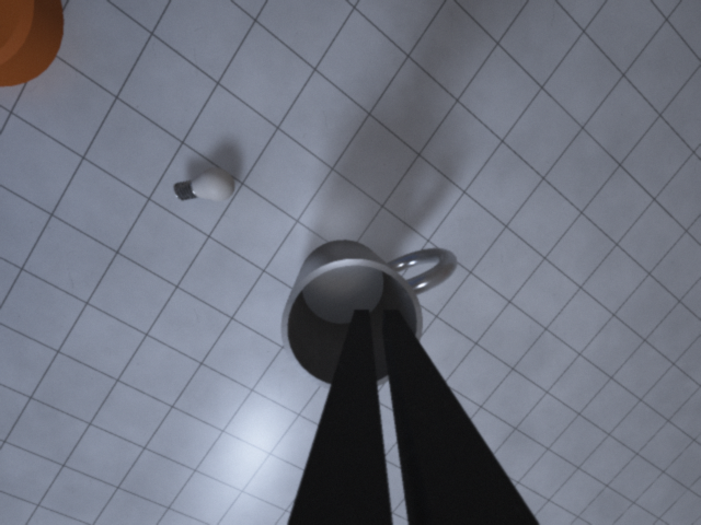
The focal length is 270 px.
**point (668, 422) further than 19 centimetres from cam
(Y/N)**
Y

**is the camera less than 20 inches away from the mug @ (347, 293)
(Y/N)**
Y

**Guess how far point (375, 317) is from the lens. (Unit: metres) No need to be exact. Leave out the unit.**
0.20

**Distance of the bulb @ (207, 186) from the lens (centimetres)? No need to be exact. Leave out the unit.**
17

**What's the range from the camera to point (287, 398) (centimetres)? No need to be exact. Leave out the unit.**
22

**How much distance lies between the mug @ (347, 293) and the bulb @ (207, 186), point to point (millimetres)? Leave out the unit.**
121

